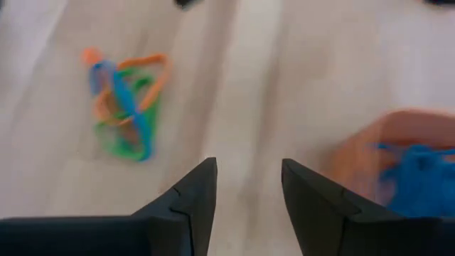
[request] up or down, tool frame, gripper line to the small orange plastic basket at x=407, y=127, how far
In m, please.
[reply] 0.002 up
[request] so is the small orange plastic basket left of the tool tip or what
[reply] nope
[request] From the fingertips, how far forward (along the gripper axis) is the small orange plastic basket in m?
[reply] 0.051
